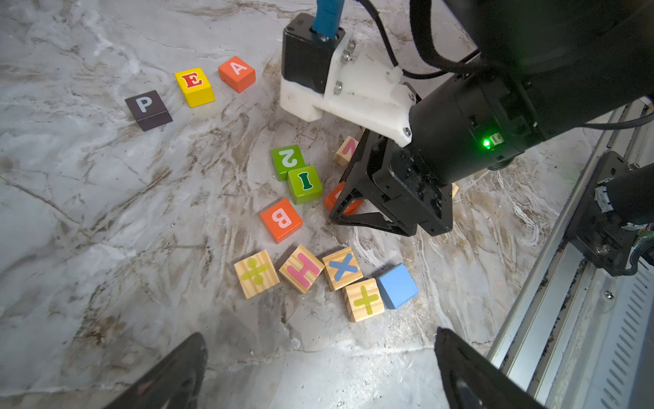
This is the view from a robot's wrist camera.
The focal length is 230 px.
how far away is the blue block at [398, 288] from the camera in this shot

Looks like 0.21 meters.

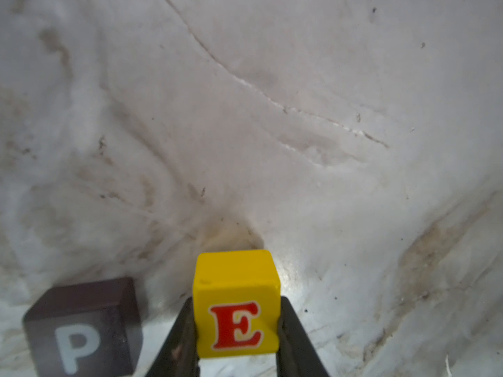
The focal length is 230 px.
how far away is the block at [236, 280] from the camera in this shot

Looks like 0.08 meters.

